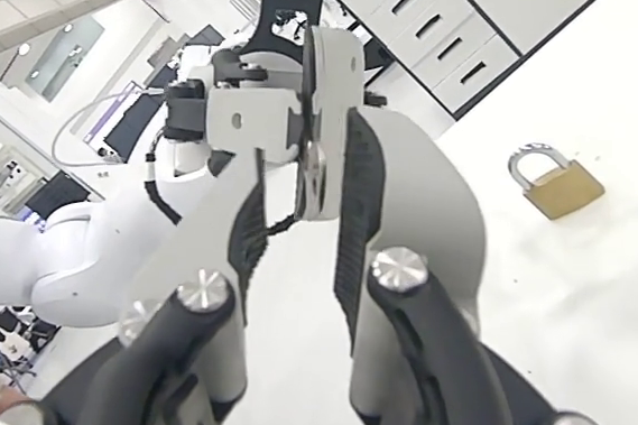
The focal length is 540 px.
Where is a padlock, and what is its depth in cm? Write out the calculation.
Pixel: (567, 186)
Endpoints: (530, 202), (571, 160)
Apparent span = sqrt((571 - 530)**2 + (202 - 160)**2) = 59 px
Real span ~ 3.8 cm
Distance from the camera = focal length * real span / apparent span = 540 * 3.8 / 59 = 34.8 cm
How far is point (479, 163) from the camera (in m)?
0.514
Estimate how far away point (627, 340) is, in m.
0.268
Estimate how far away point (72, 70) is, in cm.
563.8
